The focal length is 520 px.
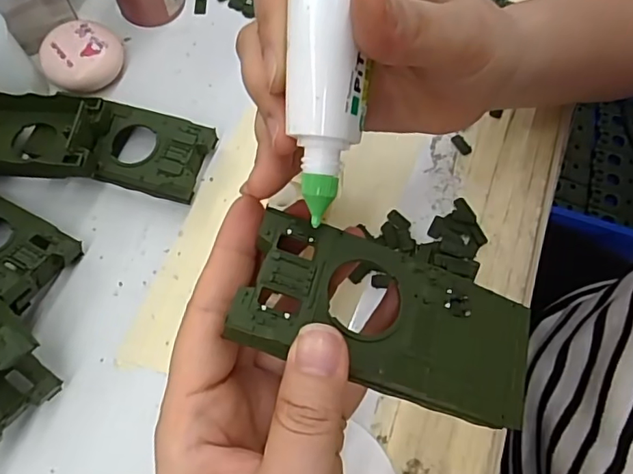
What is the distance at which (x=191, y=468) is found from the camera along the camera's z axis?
154 millimetres

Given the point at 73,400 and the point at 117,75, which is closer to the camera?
the point at 73,400

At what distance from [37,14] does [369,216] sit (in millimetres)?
241

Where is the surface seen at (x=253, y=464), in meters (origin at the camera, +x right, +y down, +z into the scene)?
(-0.019, 0.069, 0.157)

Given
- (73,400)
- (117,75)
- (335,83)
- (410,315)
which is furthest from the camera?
(117,75)

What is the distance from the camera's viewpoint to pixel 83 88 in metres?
0.322

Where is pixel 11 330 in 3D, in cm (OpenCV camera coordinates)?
(-12.8, 3.9, 21.7)

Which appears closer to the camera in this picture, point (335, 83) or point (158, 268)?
point (335, 83)

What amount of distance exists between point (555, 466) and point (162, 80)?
0.328 metres

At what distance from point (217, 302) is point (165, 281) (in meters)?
0.127

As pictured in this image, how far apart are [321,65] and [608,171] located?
3.374 feet

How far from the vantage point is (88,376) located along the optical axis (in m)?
0.268

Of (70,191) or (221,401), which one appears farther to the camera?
(70,191)

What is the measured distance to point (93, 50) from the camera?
316 mm

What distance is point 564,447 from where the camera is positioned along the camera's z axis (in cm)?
28.4

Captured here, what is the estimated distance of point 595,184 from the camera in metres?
1.006

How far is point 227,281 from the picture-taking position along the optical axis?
6.83 inches

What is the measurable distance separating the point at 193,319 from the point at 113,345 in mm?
129

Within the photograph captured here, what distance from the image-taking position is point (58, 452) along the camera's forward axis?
0.255m

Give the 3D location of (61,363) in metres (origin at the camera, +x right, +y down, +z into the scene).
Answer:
(-0.132, 0.065, 0.269)

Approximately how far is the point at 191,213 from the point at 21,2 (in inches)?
6.38

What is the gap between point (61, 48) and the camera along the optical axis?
314 mm

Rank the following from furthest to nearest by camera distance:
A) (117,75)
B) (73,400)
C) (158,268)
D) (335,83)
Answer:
(117,75)
(158,268)
(73,400)
(335,83)
